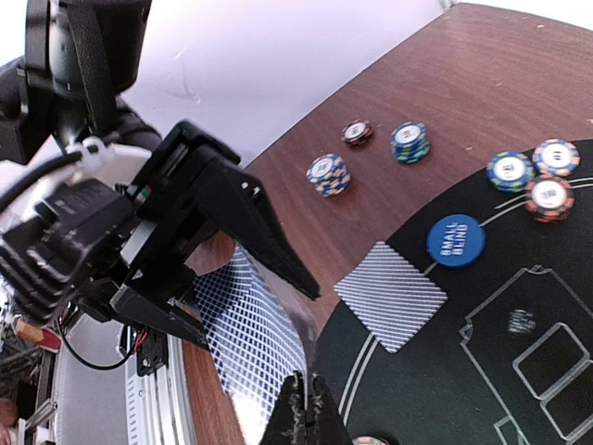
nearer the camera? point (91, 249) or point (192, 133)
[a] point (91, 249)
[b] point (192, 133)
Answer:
a
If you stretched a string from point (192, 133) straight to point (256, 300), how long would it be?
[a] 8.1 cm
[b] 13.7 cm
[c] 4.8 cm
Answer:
a
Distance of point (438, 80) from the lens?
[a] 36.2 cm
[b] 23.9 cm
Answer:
a
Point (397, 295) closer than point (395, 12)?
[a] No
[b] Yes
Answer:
b
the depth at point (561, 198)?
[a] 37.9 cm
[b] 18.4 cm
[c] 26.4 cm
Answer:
b
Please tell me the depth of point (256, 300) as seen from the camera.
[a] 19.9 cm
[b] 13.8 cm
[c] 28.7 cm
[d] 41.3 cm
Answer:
b
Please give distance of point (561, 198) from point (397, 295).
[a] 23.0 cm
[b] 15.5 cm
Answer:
b
